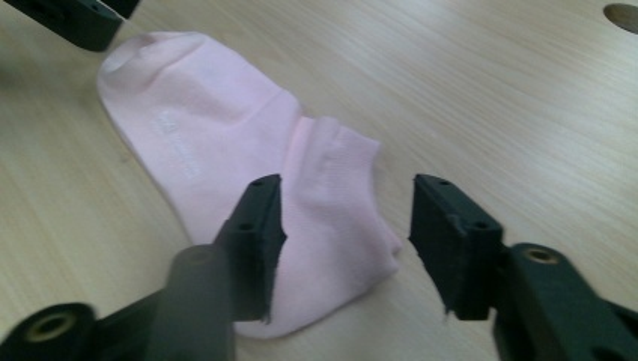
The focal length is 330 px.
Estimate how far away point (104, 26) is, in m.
0.152
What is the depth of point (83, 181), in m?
0.152
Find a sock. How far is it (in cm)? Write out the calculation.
Location: (215, 131)
Endpoints: (175, 209), (325, 119)
Size in the image = sqrt((325 - 175)^2 + (209 - 119)^2) = 175 px
Actual size: about 8.4 cm
Depth = focal length * actual size / size in the image = 330 * 8.4 / 175 = 15.8 cm
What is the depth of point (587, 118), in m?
0.197
